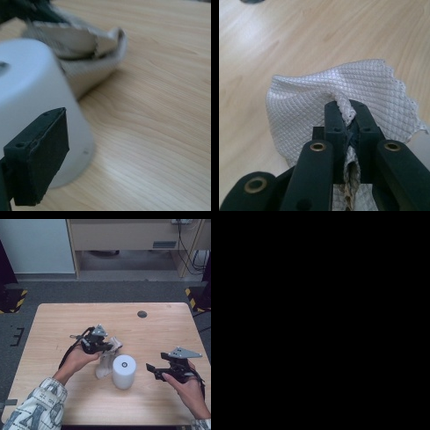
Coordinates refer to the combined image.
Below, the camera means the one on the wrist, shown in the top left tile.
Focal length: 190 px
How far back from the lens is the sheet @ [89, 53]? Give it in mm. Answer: 222mm
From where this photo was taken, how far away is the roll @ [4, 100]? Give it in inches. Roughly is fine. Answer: 5in
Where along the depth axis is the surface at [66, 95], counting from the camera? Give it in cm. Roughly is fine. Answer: 16cm
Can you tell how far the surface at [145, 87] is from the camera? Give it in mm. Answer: 265mm
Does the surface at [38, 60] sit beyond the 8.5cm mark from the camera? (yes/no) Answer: yes
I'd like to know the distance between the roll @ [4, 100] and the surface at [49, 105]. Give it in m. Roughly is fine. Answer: 0.03m
